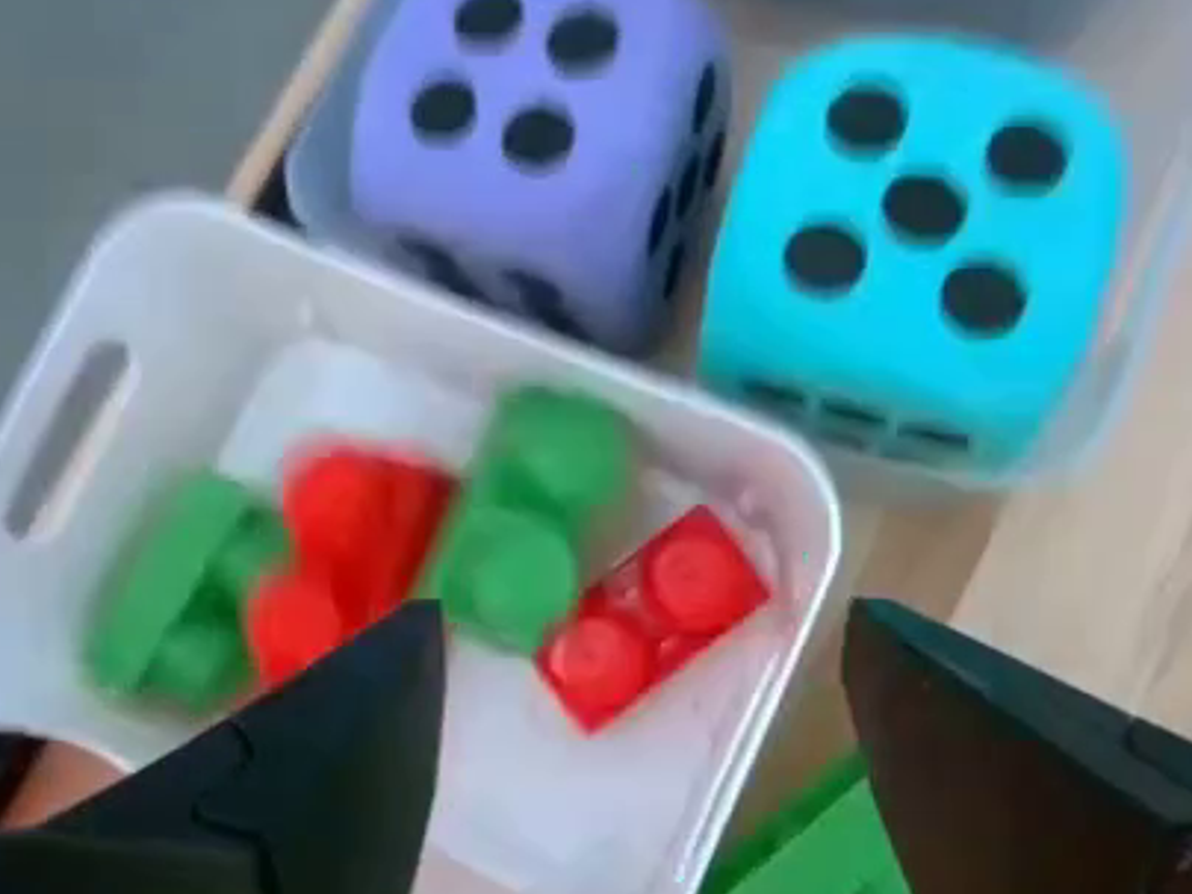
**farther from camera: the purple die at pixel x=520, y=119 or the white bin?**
Looks like the white bin.

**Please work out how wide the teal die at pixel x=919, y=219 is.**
The teal die at pixel x=919, y=219: about 7.9cm.

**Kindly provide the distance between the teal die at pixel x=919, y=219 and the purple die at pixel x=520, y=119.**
About 9.1cm, straight-line.

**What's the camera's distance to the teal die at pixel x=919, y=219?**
I'd estimate 19.7cm.

